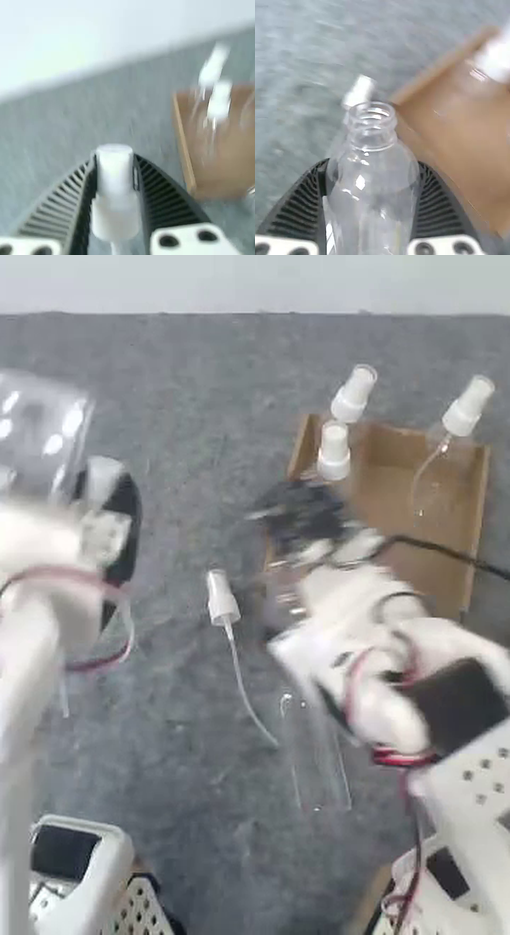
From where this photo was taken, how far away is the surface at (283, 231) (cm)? 8.1cm
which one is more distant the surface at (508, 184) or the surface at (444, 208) The surface at (508, 184)
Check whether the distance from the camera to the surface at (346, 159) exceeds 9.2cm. Yes
